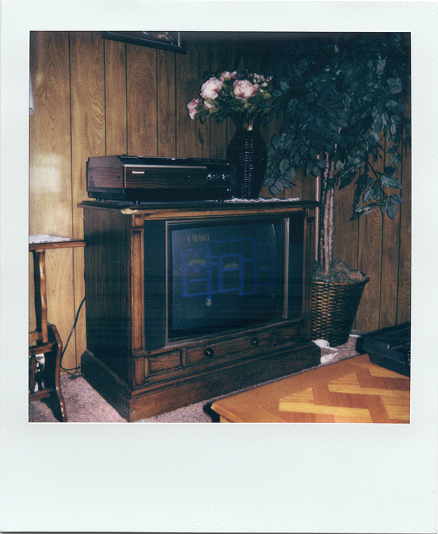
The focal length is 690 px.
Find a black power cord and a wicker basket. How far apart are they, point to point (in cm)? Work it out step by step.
Black power cord: pixel (68, 341), depth ~ 258.7 cm
Wicker basket: pixel (334, 309), depth ~ 288.4 cm
Offset across the image ~ 106.0 cm
Depth offset = 288.4 - 258.7 = 29.7 cm
Straight-line distance = sqrt(offset across the image**2 + depth offset**2) = sqrt(106.0**2 + 29.7**2) = 110.1 cm
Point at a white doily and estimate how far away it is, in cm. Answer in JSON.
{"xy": [262, 200], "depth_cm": 258.3}
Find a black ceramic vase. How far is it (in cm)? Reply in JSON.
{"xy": [247, 162], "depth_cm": 267.6}
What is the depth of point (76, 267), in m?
2.574
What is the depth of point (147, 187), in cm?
227.9
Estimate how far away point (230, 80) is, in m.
2.598
